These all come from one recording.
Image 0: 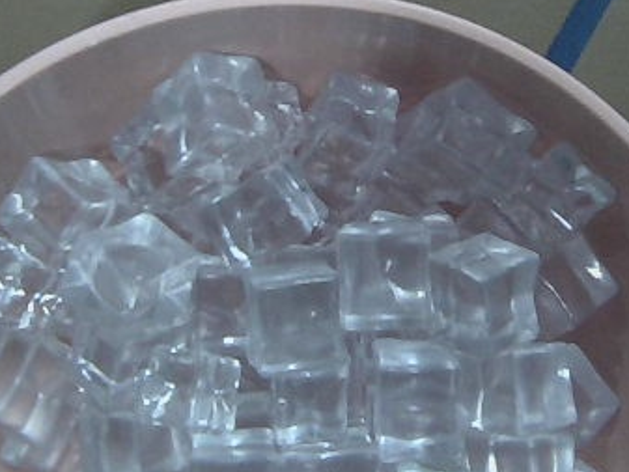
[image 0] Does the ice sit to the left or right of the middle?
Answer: right
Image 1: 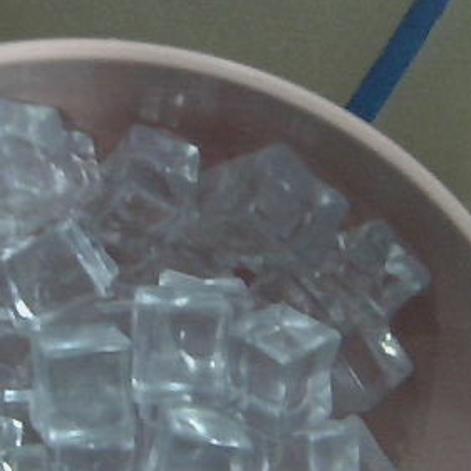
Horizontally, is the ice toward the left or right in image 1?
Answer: left
